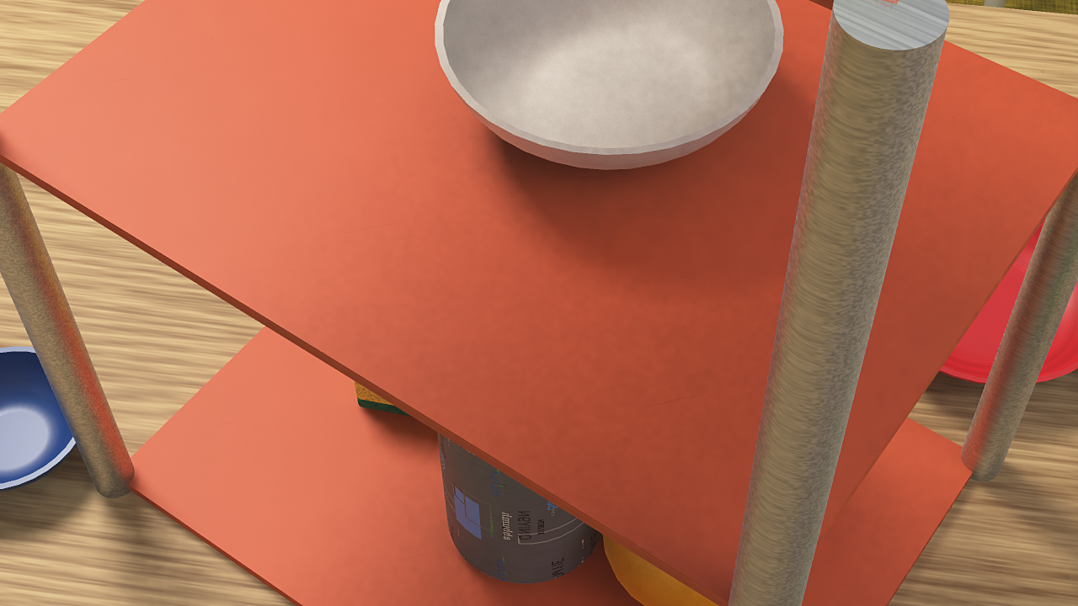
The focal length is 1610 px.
Prompt: Of pixel (808, 555) and the bowl at (609, 72), is the latter farther from the camera?
Response: Yes

Prompt: Distance of the bowl at (609, 72) relative to pixel (926, 537)? A rough figure will do.
Response: 289 mm

Prompt: In this picture, how far from the camera is pixel (613, 576)? A rough figure will do.
Response: 736 mm

Prompt: Guess how far pixel (77, 427) is from the lens. A rough figure will do.
Response: 723 mm

Prompt: Estimate the extra distance from the camera to pixel (926, 537) compared with pixel (738, 103). A rough figure will do.
Response: 179 mm

